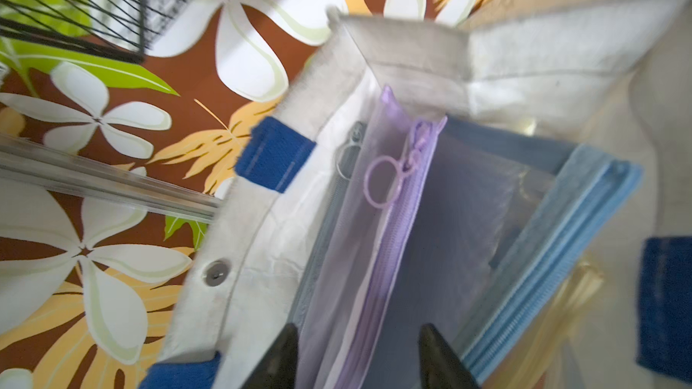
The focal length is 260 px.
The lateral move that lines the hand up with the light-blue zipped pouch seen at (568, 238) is 6.3 cm right.
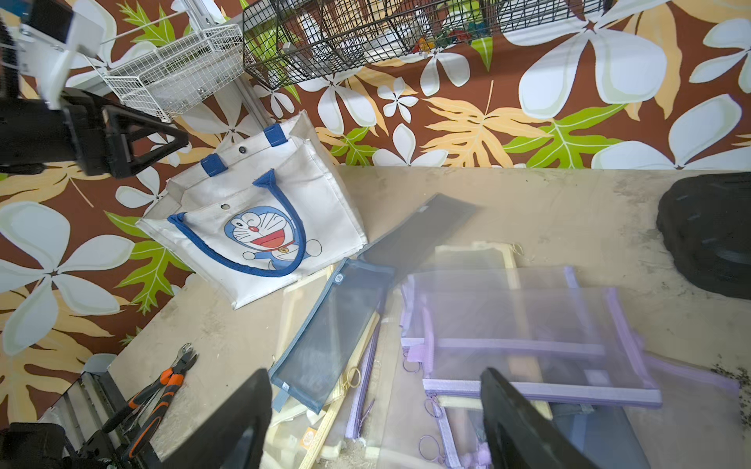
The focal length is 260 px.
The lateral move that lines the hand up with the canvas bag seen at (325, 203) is 9.1 cm left.
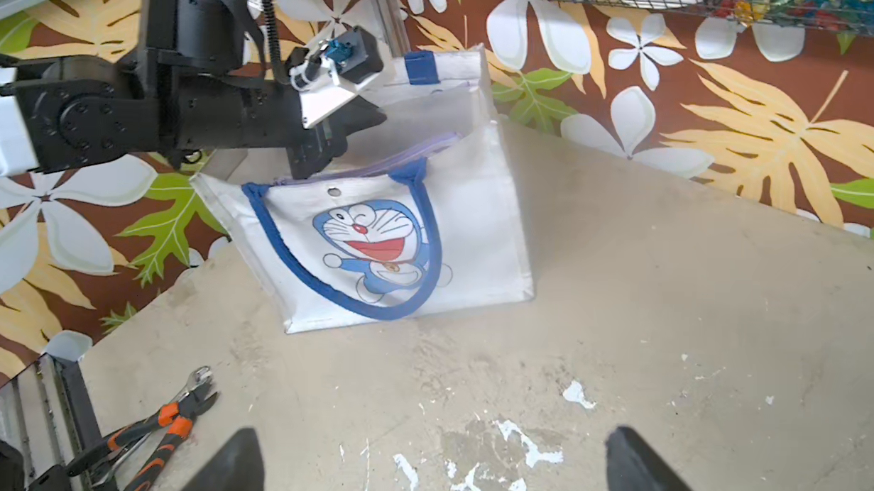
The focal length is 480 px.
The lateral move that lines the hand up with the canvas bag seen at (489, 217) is 5.6 cm right.
